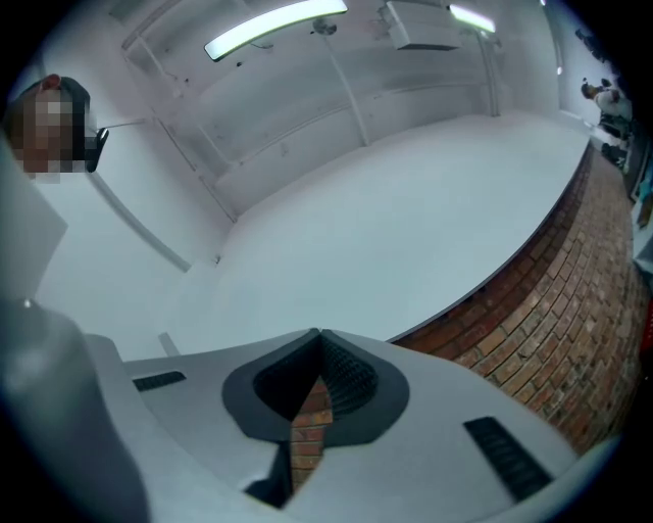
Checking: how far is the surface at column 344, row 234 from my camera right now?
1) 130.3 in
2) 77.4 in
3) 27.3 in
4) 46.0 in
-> 3)
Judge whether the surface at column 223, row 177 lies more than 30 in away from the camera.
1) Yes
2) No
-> 1)
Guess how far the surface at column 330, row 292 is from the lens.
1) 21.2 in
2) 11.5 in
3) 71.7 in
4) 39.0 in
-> 1)
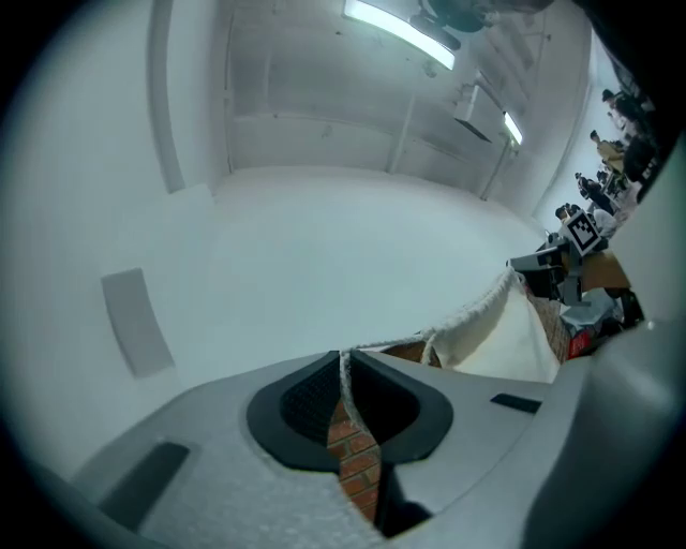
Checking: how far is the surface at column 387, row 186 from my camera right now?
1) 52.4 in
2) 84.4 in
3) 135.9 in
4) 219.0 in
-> 1)
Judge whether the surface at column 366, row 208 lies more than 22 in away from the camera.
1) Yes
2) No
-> 1)
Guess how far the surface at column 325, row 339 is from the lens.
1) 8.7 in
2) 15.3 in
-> 2)
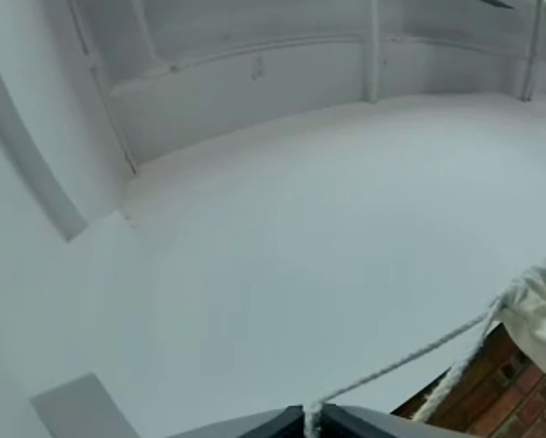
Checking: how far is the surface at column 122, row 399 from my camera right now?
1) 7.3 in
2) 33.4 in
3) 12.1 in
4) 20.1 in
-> 3)
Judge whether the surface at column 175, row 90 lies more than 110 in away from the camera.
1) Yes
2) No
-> 2)
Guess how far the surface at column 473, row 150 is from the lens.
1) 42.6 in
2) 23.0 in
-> 1)
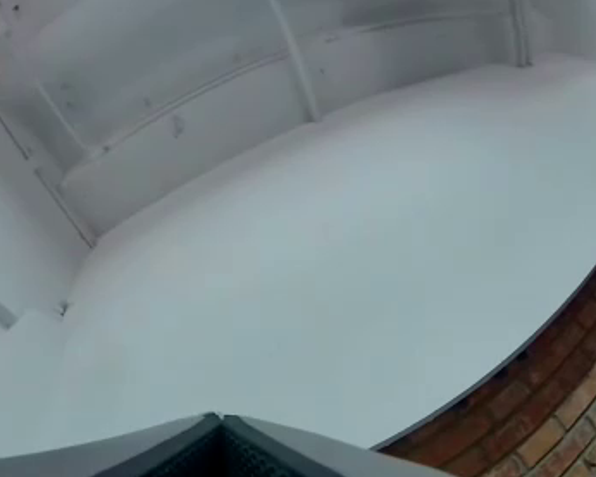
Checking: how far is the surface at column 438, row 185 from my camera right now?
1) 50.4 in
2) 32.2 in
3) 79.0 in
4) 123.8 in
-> 2)
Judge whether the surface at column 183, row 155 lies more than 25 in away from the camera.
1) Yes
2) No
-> 1)
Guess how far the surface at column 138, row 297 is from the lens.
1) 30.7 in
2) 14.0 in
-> 1)
